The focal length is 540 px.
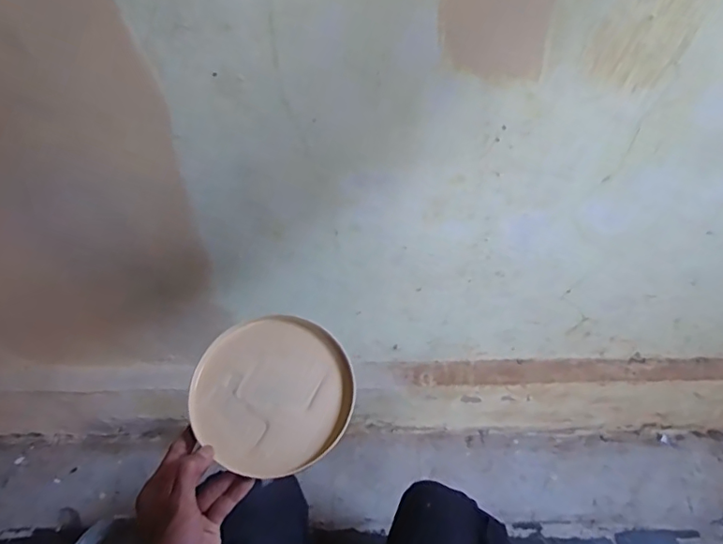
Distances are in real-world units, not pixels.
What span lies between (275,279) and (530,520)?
61.4 cm

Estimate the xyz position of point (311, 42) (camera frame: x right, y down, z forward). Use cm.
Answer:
(-4.0, -18.1, 43.1)

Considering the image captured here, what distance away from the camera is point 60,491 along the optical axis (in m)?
0.932

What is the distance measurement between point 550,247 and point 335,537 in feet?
1.970

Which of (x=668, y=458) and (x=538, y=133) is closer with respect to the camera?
(x=538, y=133)

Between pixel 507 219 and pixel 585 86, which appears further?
pixel 507 219

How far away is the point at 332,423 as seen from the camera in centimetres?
49.4

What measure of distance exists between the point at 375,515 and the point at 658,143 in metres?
0.726

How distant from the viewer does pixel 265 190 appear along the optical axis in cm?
58.1

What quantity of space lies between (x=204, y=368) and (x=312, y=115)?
0.255 meters

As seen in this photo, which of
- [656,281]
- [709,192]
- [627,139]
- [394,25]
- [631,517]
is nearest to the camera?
[394,25]

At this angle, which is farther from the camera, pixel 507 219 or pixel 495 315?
pixel 495 315

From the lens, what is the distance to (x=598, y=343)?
85.6 cm

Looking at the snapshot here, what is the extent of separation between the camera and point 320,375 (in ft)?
1.689

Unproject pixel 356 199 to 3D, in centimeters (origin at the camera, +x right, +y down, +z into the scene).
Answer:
(-0.6, -7.8, 58.2)

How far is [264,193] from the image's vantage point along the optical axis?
585 millimetres

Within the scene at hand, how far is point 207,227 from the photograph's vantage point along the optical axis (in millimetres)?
627

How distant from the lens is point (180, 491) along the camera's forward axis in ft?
1.445

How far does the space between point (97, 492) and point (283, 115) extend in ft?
2.559

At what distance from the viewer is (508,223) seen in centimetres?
61.8

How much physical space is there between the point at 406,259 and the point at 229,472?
323 millimetres

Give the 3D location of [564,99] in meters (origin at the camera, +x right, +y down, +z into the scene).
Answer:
(0.179, -0.152, 0.480)

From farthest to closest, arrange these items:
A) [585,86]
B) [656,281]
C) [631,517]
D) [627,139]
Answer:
[631,517] > [656,281] > [627,139] > [585,86]
